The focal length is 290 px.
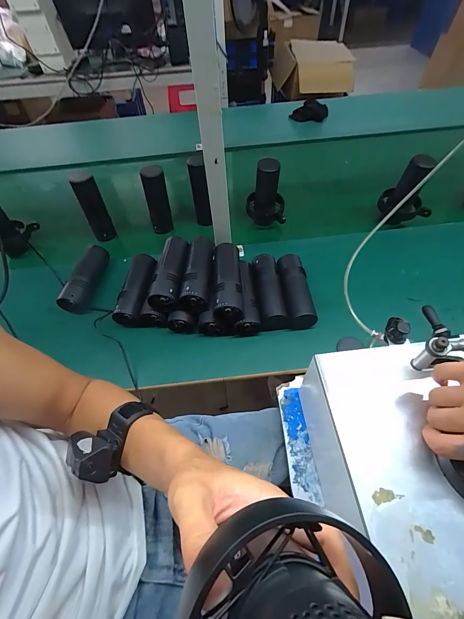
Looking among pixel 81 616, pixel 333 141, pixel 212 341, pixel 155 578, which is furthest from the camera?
pixel 333 141

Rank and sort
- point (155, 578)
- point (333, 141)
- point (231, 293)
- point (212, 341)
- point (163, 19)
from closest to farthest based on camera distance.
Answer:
point (155, 578) < point (231, 293) < point (212, 341) < point (333, 141) < point (163, 19)

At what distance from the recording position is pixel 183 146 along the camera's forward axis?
1122 millimetres

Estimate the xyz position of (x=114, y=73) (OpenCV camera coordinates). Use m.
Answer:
(-0.676, -1.360, 1.654)

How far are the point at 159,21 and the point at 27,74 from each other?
2.727 ft

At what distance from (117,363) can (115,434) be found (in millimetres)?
317

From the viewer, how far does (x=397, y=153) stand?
113.2cm

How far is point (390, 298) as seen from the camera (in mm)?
625

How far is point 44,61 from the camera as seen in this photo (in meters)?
1.562

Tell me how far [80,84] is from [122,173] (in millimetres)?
917

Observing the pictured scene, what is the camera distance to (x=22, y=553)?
0.808ft

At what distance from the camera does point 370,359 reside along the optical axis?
1.279 ft

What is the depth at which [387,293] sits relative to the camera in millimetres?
630

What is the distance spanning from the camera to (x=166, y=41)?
1.472 meters

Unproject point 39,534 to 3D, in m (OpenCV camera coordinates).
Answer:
(-0.177, 0.207, 0.265)

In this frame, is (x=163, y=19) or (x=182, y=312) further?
(x=163, y=19)

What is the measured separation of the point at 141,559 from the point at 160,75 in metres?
2.075

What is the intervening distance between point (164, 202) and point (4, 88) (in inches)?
73.97

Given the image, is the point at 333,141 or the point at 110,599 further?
the point at 333,141

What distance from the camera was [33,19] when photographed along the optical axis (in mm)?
1431

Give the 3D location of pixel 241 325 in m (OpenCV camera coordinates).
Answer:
(0.018, 0.032, 0.568)

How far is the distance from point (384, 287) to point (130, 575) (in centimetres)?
65.0
